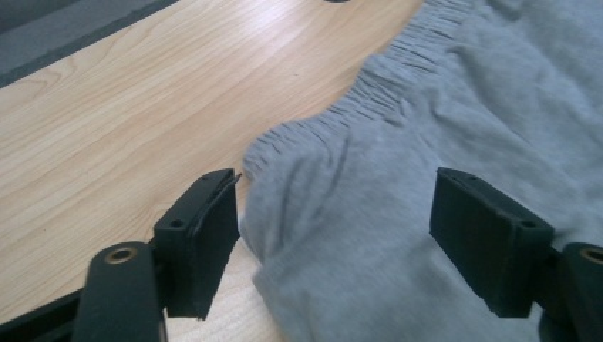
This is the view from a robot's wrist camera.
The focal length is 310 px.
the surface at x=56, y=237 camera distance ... 8 in
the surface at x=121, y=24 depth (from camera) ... 45 in
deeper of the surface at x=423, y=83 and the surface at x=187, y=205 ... The surface at x=423, y=83
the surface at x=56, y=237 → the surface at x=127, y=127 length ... 3 in
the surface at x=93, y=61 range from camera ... 10 in
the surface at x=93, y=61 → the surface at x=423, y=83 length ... 11 in
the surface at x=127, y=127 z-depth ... 9 in
